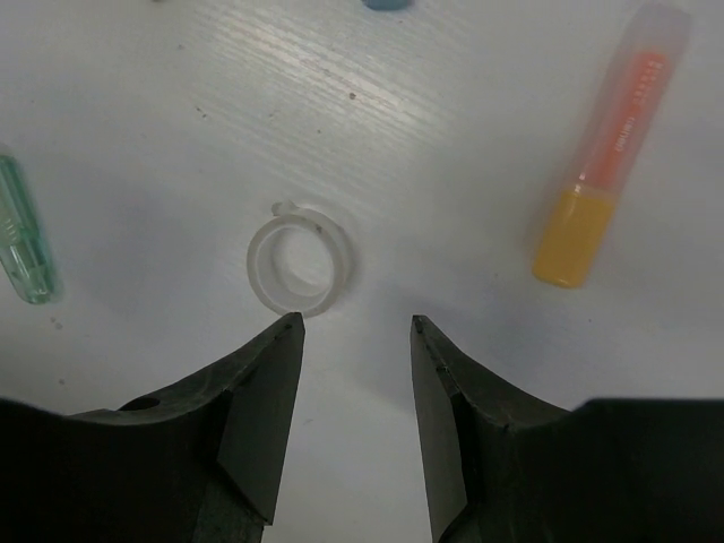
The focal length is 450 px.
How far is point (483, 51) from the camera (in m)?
0.193
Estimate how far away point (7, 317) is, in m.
0.270
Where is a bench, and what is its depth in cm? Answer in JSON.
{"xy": [147, 113], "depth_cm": 22.3}
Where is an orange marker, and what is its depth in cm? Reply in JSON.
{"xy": [611, 158], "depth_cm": 18.4}
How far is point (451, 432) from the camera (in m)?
0.074
